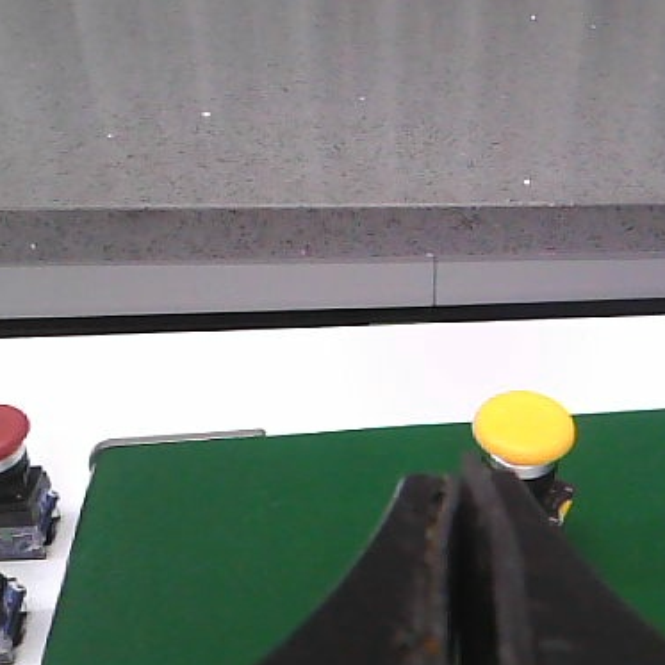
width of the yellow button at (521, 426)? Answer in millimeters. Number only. 37
